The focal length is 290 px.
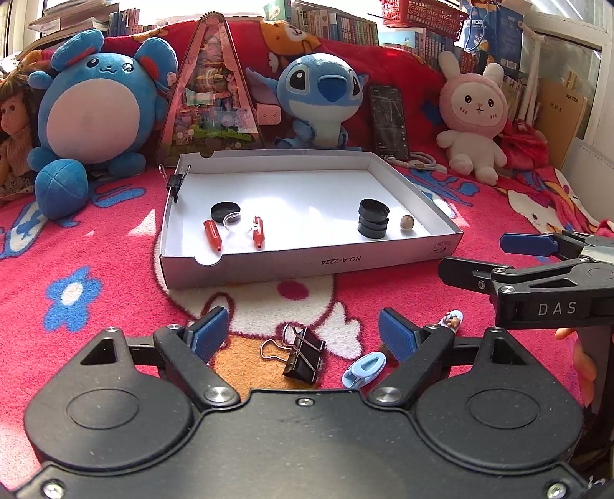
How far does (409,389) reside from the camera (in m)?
0.06

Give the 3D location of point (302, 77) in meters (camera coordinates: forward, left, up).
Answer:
(0.389, 0.003, 0.253)

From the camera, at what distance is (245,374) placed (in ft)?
0.55

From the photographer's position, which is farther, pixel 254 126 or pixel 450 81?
pixel 450 81

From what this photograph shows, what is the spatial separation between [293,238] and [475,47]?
0.76 metres

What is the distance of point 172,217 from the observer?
267 mm

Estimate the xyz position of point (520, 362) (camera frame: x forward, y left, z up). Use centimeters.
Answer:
(6.6, -6.9, -3.9)

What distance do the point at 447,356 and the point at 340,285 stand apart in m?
0.17

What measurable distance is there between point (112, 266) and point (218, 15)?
1.145ft

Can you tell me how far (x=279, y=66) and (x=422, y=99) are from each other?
336 millimetres

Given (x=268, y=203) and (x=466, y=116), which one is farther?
(x=466, y=116)

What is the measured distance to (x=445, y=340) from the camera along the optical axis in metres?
0.09

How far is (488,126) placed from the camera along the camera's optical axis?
49.6 cm

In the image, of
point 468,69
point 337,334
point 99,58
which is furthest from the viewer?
point 468,69

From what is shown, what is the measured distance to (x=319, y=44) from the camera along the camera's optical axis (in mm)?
452

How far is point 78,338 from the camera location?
0.511 feet

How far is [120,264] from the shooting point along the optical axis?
22.5 cm

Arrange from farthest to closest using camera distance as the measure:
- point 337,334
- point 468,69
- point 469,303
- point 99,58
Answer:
1. point 468,69
2. point 99,58
3. point 469,303
4. point 337,334

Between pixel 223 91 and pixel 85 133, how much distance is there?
0.22m

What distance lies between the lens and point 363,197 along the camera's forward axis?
0.38m

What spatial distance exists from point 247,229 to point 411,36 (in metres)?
0.58

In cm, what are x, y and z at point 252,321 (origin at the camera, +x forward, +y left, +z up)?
(20.3, 3.9, -5.8)
